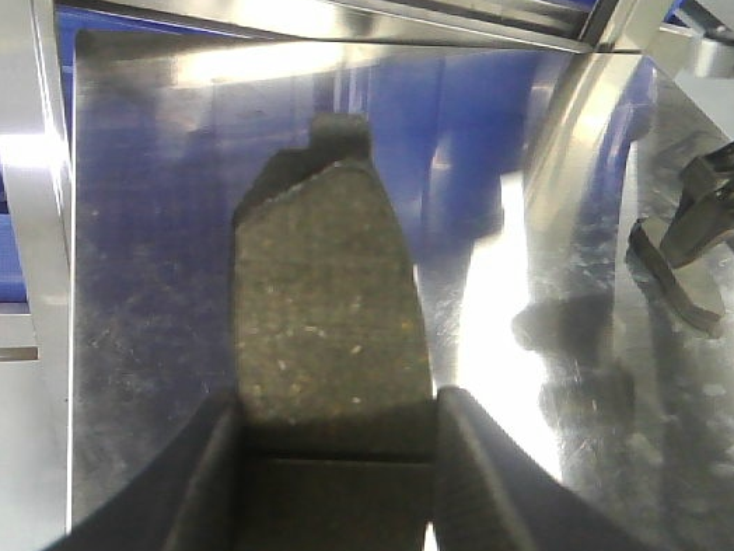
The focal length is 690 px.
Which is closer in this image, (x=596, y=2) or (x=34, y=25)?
(x=34, y=25)

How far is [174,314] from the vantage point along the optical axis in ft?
1.305

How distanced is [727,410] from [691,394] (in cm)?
2.3

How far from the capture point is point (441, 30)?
0.702m

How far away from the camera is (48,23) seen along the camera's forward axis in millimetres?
566

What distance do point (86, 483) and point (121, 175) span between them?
0.750ft

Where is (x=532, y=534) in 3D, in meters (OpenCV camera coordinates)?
(0.017, 0.027, 0.074)

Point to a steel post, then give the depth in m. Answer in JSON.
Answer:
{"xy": [14, 138], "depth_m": 0.623}

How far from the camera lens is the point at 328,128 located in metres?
0.116

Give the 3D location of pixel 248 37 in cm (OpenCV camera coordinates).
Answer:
(-11.0, -22.2, 63.5)

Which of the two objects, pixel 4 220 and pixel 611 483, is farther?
pixel 4 220

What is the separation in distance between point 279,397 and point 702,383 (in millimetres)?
419

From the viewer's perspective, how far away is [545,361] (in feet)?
1.446

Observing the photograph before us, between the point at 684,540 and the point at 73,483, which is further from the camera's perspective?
the point at 684,540

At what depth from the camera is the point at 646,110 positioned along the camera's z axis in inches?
27.67

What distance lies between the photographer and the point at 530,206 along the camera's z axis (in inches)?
21.64

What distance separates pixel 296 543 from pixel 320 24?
60.6 centimetres

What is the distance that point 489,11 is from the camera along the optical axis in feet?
2.471
